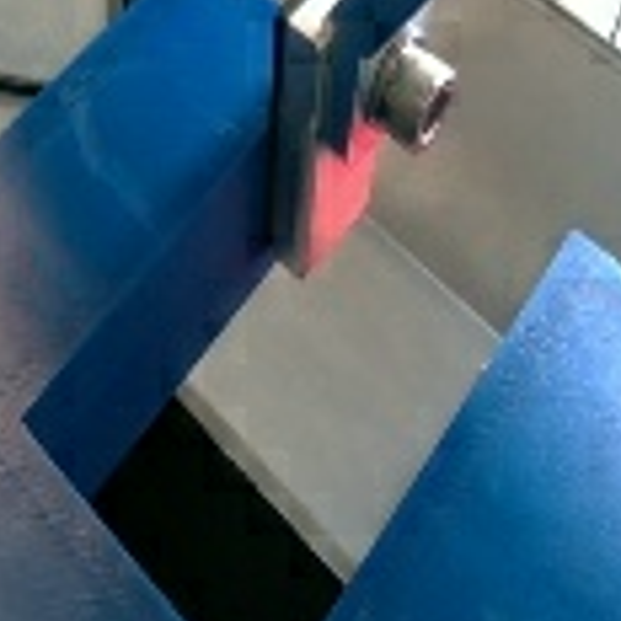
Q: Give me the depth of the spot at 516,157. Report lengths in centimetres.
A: 55.3 cm
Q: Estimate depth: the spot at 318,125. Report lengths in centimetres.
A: 11.7 cm
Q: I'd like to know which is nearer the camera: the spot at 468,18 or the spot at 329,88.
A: the spot at 329,88
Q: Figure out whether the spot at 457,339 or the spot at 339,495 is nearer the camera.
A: the spot at 339,495
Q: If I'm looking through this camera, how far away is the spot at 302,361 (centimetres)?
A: 33.4 cm
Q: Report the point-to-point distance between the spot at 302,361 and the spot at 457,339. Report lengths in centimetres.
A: 17.8 cm
